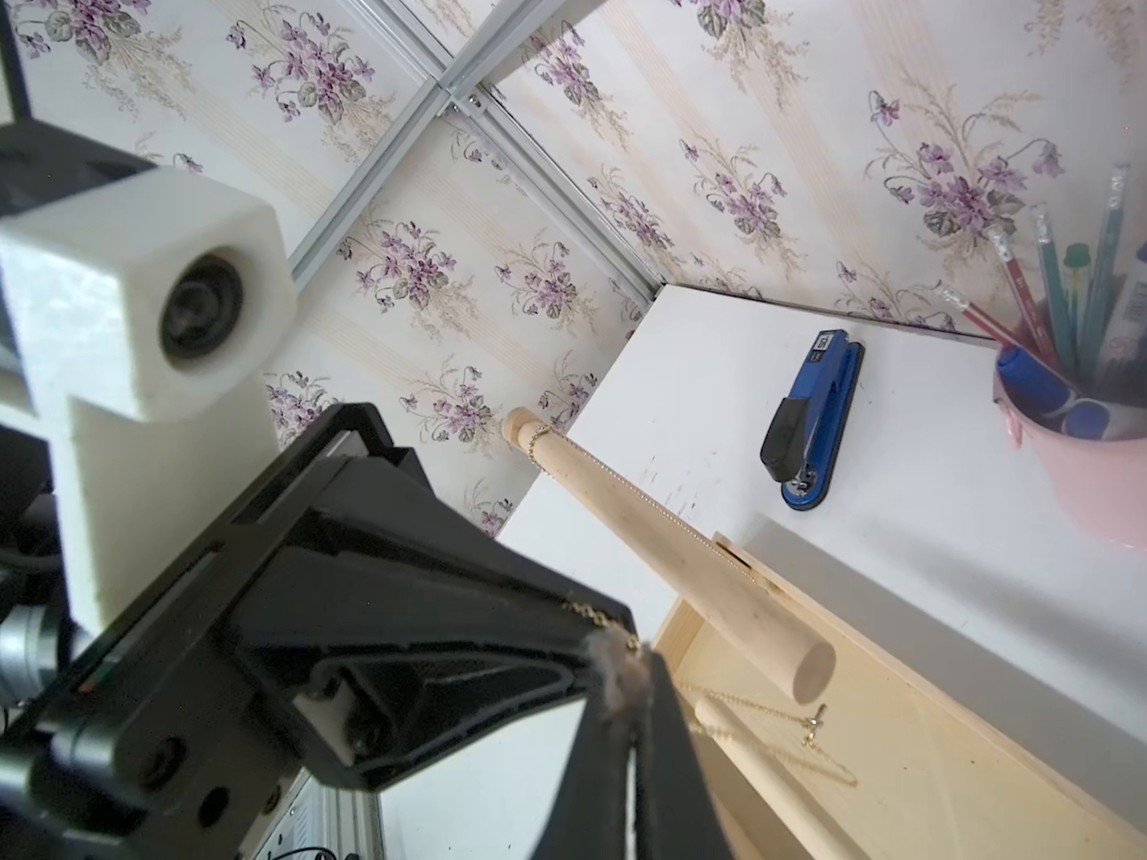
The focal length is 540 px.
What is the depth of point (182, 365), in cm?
9.1
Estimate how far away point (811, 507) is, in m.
0.451
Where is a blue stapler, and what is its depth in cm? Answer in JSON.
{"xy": [802, 438], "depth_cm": 44.2}
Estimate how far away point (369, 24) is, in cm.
64.3
